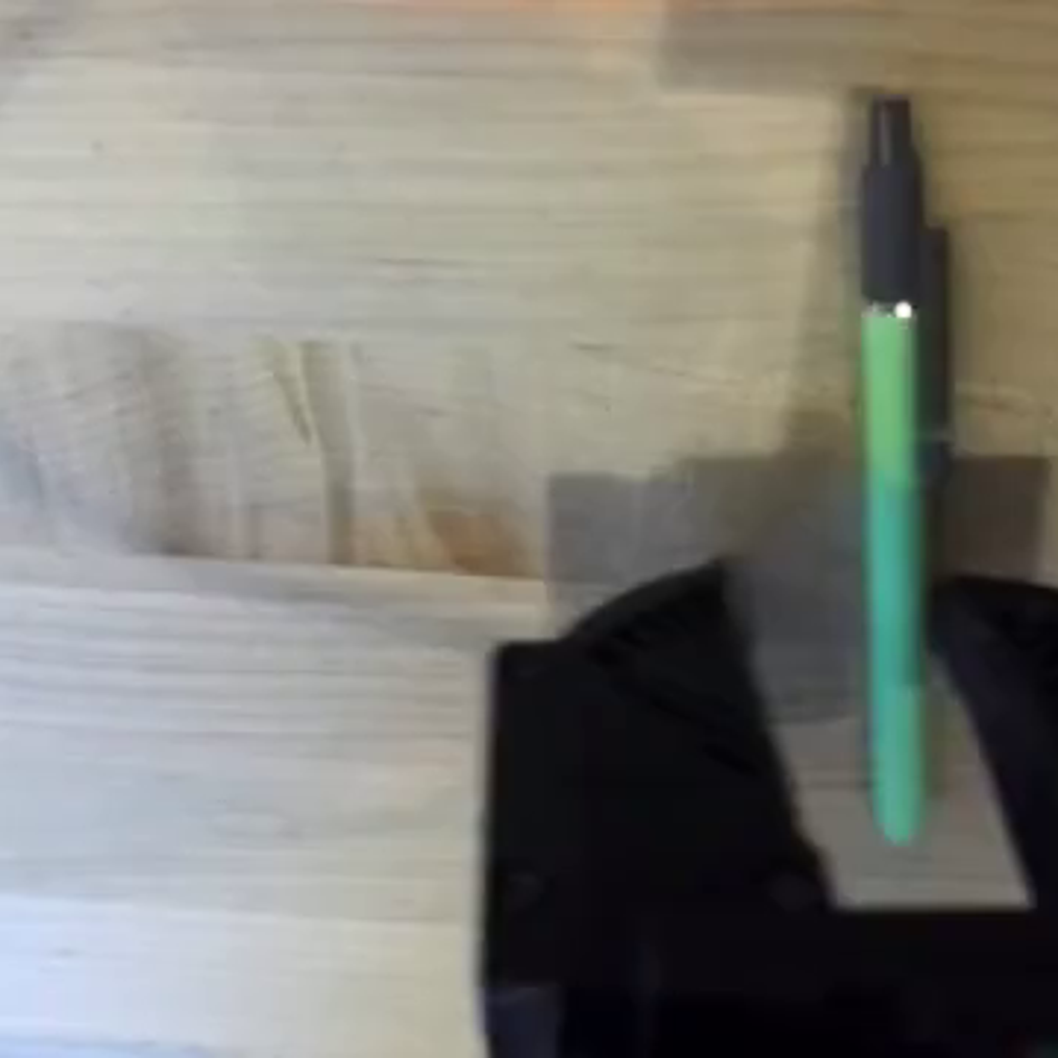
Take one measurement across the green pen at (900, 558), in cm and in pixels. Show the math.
Actual size ≈ 14.4 cm
Opposite edges: (889, 98), (907, 841)
Size in pixels = √((907 - 889)² + (841 - 98)²) = 743 px
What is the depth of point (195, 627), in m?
0.223
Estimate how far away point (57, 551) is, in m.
0.218
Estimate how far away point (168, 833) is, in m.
0.244
